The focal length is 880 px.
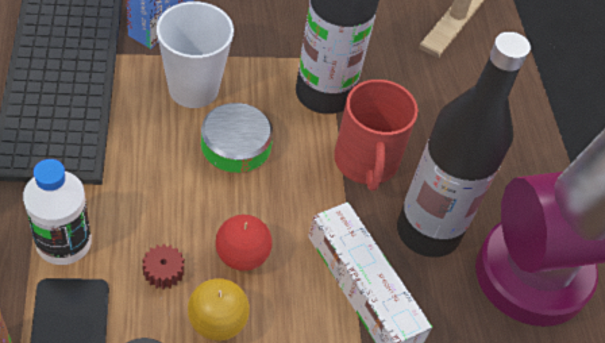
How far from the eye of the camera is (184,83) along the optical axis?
105.0 cm

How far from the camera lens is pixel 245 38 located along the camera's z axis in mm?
1178

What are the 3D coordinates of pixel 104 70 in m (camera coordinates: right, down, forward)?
(-0.246, -0.125, 1.092)

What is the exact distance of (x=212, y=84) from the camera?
1066mm

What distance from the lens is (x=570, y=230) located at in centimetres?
86.2

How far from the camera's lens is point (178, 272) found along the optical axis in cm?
93.4

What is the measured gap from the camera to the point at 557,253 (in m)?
0.87

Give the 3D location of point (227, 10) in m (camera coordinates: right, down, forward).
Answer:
(-0.102, -0.218, 1.206)

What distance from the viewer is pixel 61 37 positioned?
1.12m

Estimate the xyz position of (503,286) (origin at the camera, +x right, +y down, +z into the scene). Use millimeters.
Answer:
(214, 124, 958)

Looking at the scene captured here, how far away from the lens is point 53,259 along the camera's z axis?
93.7cm

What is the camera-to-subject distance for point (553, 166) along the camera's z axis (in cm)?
111.0
